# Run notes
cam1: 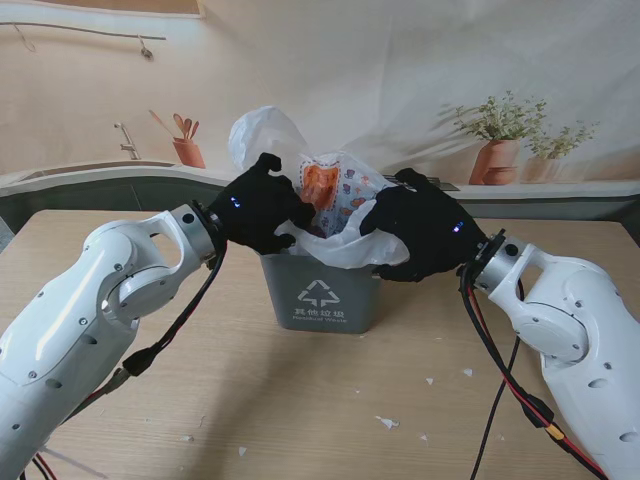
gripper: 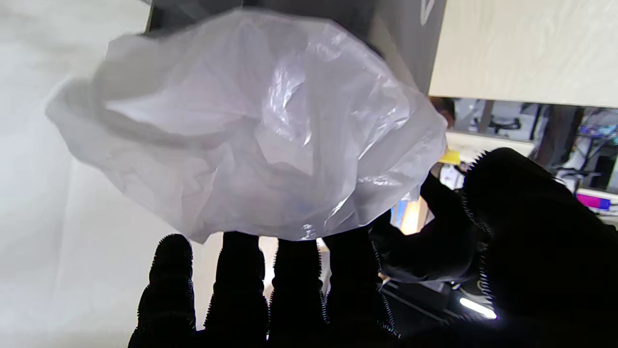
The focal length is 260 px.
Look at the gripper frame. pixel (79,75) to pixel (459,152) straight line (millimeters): 2273
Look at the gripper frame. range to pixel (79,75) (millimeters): 332
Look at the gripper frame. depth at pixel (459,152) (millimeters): 2029
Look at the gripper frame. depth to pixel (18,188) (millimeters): 303
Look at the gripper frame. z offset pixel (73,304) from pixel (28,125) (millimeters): 56
